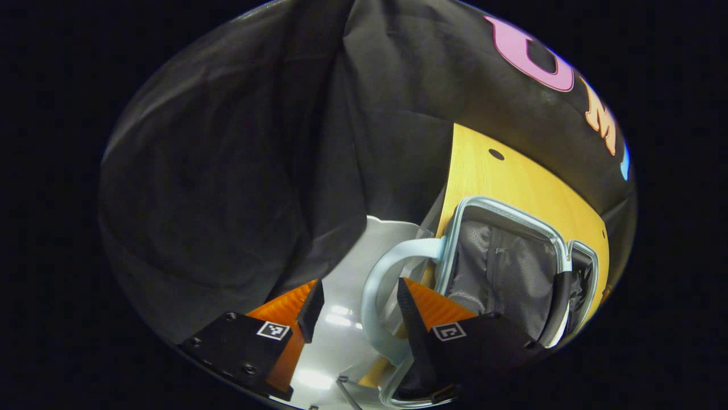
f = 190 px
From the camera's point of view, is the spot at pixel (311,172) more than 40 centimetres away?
yep
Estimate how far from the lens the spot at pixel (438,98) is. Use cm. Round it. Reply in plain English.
44 centimetres.
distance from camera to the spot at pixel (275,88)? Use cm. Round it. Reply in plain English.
Roughly 27 centimetres from the viewpoint.
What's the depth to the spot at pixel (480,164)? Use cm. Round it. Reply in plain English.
It's about 37 centimetres away.
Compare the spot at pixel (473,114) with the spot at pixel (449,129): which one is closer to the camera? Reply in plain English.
The spot at pixel (473,114) is the nearer one.
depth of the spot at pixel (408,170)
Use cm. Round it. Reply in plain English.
The spot at pixel (408,170) sits about 72 centimetres away.
